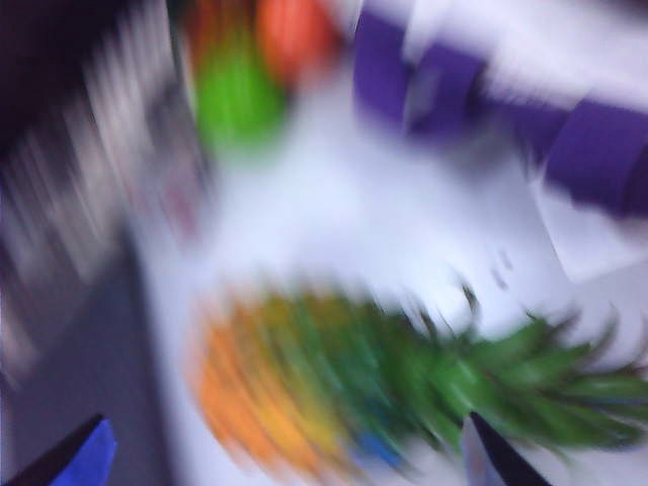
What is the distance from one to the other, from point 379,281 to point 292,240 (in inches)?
3.74

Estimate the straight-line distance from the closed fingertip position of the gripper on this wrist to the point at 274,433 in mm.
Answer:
133

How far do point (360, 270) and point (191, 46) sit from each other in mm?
254

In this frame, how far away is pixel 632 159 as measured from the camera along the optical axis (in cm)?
18.1

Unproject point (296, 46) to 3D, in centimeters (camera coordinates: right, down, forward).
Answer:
(-2.5, -14.6, 34.6)

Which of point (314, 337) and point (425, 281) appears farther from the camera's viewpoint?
point (425, 281)

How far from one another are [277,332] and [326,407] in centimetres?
4.5

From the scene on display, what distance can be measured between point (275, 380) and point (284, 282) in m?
0.156

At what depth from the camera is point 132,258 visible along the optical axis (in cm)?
49.6

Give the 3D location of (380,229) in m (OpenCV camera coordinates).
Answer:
(0.036, -0.009, 0.326)

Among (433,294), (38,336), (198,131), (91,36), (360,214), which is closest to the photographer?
(433,294)

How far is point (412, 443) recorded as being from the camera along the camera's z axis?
206mm

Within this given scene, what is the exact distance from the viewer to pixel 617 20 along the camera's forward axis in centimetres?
21.6

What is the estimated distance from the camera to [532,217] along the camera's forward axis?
263 mm

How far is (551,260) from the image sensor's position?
0.822 ft

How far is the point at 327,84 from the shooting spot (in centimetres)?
40.4

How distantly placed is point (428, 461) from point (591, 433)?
11.0 cm

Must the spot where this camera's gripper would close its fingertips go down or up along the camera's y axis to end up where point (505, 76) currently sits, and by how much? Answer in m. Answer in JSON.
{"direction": "up", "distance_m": 0.117}

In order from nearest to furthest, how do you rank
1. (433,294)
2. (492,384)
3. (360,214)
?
1. (492,384)
2. (433,294)
3. (360,214)

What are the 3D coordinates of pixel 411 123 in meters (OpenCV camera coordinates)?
(0.047, -0.069, 0.267)

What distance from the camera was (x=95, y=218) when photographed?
1.671 ft

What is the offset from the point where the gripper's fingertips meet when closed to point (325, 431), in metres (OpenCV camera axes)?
(0.007, 0.048, 0.110)

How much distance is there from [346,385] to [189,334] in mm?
262

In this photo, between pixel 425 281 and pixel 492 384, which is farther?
pixel 425 281

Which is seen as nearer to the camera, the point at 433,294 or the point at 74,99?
the point at 433,294

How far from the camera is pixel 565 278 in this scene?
24.4 cm

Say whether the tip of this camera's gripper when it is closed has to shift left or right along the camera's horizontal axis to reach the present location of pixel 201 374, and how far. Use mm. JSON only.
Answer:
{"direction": "left", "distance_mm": 62}
